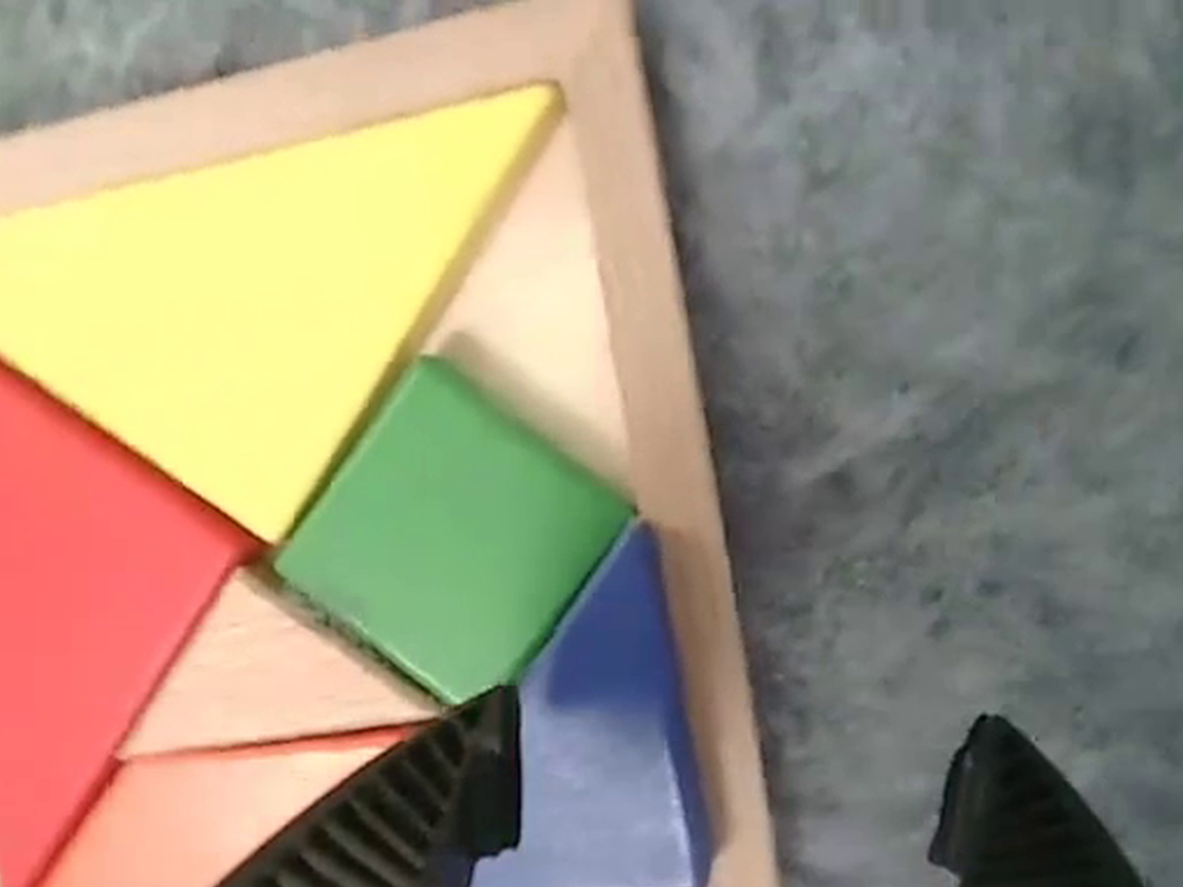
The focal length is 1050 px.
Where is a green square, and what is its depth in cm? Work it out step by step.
Location: (457, 529)
Opposite edges: (373, 649), (531, 429)
Span in the image = √((531 − 373)² + (649 − 429)²) = 271 px
Real span ≈ 3.6 cm
Distance from the camera = focal length × real span ÷ span in the image = 1050 × 3.6 ÷ 271 = 13.9 cm
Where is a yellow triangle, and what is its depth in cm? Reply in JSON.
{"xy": [221, 288], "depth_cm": 13.5}
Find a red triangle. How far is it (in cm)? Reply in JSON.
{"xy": [12, 582], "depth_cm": 14.5}
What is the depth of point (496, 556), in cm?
13.5
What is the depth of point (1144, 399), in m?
0.128
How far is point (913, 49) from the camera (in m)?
0.126
